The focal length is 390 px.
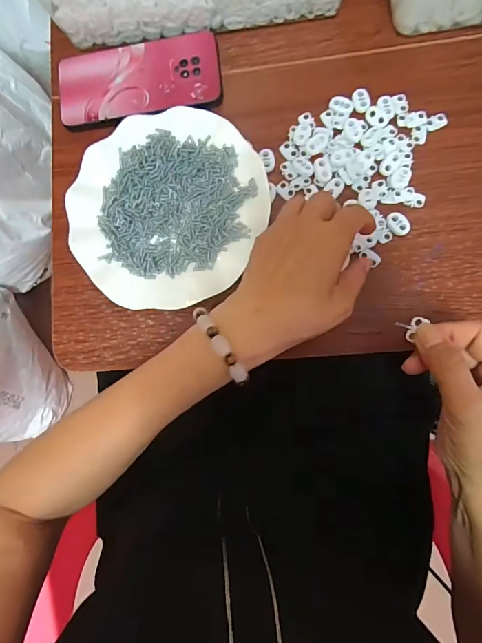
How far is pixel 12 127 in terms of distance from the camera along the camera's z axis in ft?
1.903

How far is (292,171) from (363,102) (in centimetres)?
9.1

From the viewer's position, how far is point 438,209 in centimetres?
35.6

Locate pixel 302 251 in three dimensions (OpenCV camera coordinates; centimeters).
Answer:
(4.0, -4.6, 25.4)

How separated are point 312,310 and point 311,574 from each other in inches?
10.59

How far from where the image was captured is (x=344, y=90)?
36.8 centimetres

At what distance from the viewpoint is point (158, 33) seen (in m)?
0.390

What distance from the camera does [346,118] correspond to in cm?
36.4

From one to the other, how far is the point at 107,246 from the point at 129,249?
20 mm

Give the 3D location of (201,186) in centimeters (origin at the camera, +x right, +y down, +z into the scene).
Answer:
(-3.8, -12.8, 36.2)

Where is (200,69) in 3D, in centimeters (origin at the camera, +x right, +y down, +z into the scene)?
(-4.0, -24.8, 37.6)

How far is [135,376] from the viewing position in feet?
0.884

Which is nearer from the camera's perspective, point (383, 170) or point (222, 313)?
point (222, 313)

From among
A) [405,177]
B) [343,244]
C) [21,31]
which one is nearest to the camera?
[343,244]

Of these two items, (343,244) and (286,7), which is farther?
(286,7)

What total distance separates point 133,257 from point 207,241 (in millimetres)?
71

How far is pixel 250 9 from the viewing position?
0.365 m

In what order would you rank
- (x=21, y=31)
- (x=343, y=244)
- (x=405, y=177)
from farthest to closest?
(x=21, y=31) → (x=405, y=177) → (x=343, y=244)

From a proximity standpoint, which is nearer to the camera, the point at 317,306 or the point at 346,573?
the point at 317,306

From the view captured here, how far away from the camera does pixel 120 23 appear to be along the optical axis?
37.4 centimetres

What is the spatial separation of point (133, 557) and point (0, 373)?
50.7 cm

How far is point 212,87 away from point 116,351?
0.274m

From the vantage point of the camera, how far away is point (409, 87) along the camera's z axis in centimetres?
36.3
